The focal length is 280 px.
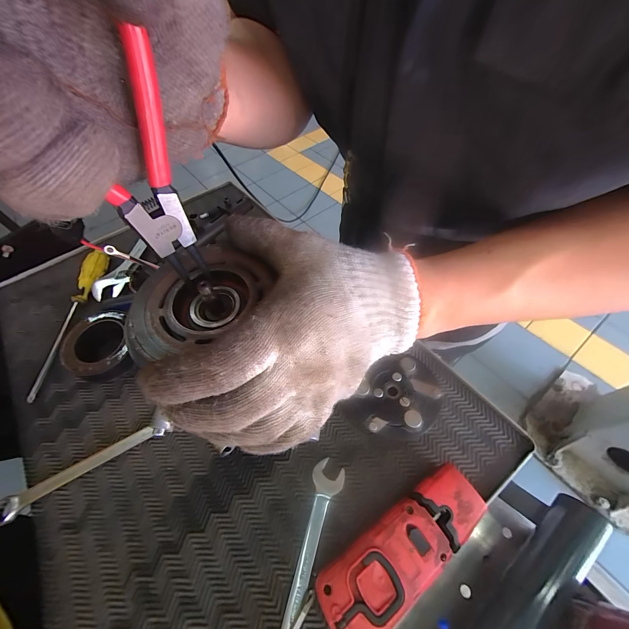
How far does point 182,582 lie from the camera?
246mm

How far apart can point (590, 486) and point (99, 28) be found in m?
1.476

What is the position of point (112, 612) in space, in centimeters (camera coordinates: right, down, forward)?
(-17.1, 25.2, 23.5)

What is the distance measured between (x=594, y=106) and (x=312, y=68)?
17.9 centimetres

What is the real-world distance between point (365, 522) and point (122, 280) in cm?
47.6

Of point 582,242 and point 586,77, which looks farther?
point 582,242

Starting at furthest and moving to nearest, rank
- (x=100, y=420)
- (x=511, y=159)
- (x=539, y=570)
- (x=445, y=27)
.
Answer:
(x=100, y=420)
(x=539, y=570)
(x=511, y=159)
(x=445, y=27)

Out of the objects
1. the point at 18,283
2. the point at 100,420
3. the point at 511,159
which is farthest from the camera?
the point at 18,283

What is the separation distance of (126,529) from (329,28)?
0.451 m

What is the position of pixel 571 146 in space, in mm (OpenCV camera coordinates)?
(128, -83, 138)

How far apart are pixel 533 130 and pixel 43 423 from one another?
0.541m

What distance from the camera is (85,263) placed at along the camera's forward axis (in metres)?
0.450

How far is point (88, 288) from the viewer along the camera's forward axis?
0.440 metres

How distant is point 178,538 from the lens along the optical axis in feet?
0.872

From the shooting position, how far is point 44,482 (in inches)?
11.72

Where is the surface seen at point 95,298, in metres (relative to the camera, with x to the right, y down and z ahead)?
(-0.347, -0.026, 0.440)

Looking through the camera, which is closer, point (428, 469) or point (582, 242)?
point (582, 242)

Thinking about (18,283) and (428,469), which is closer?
(428,469)

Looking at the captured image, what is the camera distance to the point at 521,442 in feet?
0.971

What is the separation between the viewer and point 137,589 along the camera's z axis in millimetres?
244

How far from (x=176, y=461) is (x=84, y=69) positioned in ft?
1.102

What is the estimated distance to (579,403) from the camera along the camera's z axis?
1.054 m

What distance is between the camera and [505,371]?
4.305 feet
